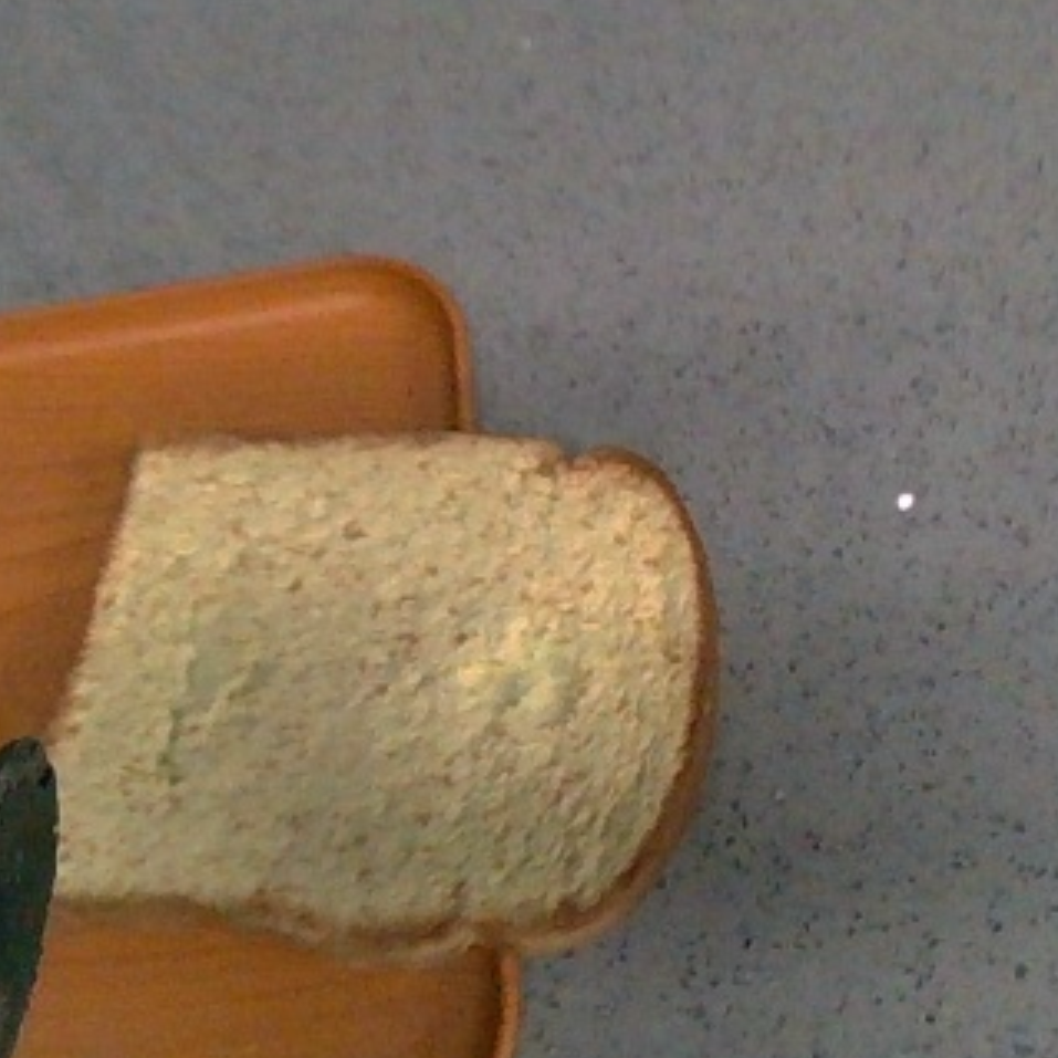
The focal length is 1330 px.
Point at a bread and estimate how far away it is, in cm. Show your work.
Position in the image: (396, 684)
Edges: (379, 439), (379, 950)
Span in the image = 950 - 439 = 511 px
Real span ~ 10.9 cm
Depth = focal length * real span / span in the image = 1330 * 10.9 / 511 = 28.4 cm
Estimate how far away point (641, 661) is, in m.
0.253
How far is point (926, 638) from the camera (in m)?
0.285
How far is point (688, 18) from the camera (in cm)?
39.7
